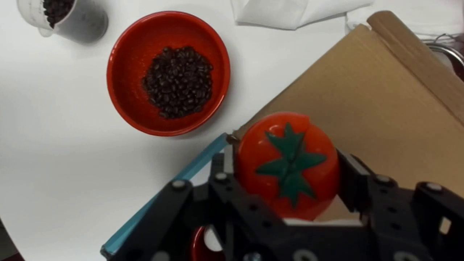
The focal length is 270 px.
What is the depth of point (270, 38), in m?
0.382
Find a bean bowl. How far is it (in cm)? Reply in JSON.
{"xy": [132, 79], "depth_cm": 37.9}
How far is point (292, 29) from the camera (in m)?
0.377
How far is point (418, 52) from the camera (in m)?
0.215
